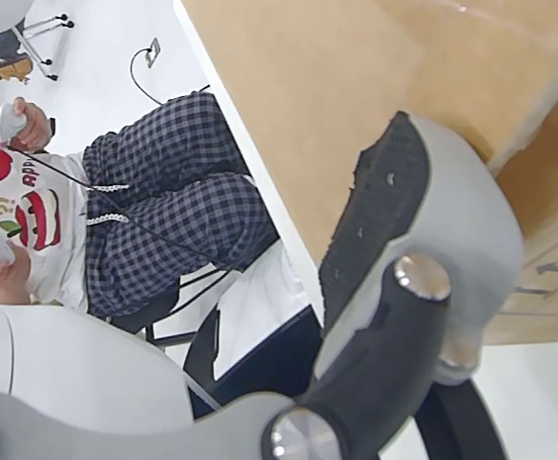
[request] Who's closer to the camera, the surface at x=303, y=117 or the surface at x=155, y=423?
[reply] The surface at x=303, y=117.
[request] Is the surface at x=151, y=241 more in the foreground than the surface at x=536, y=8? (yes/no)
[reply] No.
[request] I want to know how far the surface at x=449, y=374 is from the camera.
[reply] 0.088 meters.
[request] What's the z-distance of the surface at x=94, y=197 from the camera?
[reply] 0.920 meters.
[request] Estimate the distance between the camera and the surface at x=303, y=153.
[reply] 0.158 meters.
